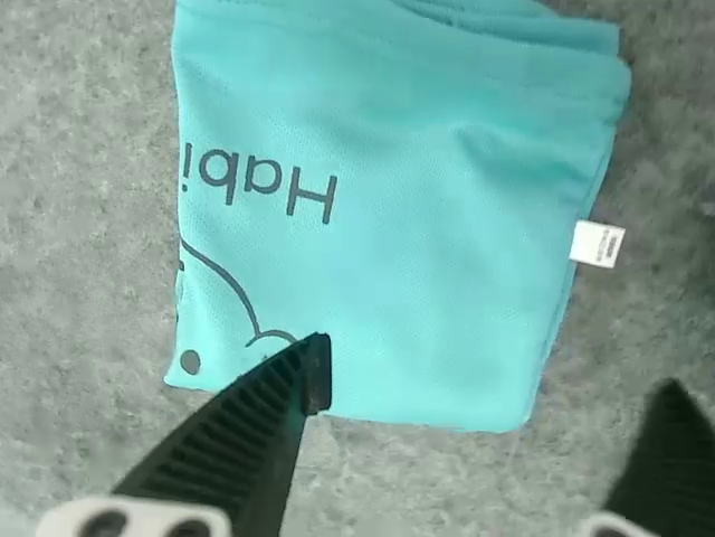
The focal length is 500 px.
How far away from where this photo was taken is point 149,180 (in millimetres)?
208

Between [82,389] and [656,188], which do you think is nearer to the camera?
[656,188]

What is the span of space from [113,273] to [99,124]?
0.208 feet

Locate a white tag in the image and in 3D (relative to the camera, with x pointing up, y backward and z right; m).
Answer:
[596,243], at (0.010, -0.195, 0.088)

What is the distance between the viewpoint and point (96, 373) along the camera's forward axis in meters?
0.24

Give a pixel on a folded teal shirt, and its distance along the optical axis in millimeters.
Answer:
[412, 214], 200 millimeters

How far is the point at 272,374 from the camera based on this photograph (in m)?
0.11

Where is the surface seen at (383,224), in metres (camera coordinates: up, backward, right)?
(0.018, -0.202, 0.006)

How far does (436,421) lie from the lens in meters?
0.23

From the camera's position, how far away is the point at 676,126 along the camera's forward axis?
18.0 cm

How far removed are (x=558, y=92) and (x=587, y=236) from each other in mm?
55

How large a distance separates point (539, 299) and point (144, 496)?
0.17m

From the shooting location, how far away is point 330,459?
242 mm

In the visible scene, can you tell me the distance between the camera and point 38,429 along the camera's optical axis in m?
0.26

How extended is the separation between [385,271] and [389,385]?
0.05 metres

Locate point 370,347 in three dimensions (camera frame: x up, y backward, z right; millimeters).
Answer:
(-34, -220, 1)

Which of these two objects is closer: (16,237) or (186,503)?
(186,503)

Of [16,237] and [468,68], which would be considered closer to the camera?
[468,68]

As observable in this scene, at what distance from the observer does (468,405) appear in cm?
22.3
